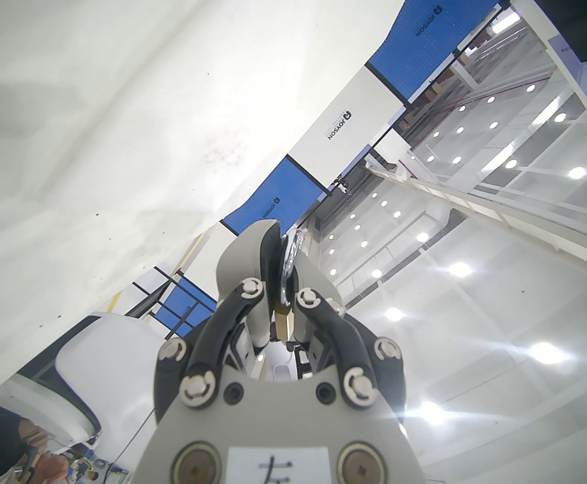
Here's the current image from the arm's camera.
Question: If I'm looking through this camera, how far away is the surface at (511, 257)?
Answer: ~6574 millimeters

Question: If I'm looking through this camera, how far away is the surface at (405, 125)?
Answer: ~12348 millimeters

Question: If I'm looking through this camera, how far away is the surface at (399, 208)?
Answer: ~11224 millimeters

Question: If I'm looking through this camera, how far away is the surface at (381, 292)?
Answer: ~9865 millimeters

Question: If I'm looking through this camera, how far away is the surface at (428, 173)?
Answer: ~10452 millimeters

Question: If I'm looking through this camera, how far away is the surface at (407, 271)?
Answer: ~9449 millimeters

